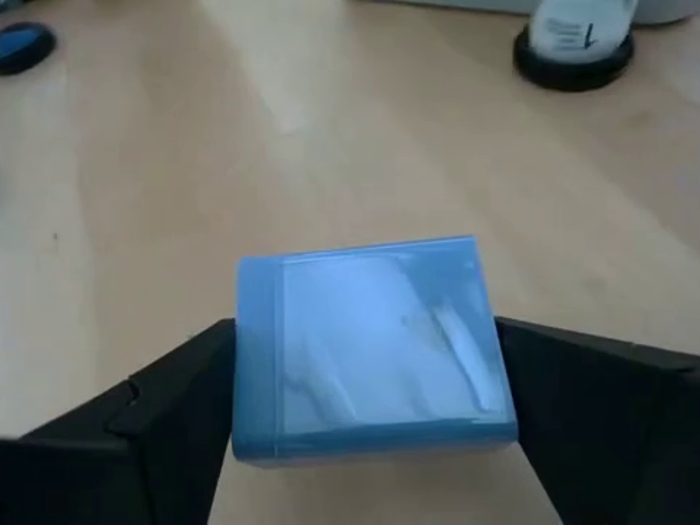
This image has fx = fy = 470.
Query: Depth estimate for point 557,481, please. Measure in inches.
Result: 3.2
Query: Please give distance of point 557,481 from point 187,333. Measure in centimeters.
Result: 12.2
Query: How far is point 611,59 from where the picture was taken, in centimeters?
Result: 19.2
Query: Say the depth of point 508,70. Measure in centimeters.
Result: 21.0
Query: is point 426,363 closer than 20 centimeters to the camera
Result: Yes.
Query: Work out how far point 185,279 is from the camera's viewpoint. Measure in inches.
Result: 6.9
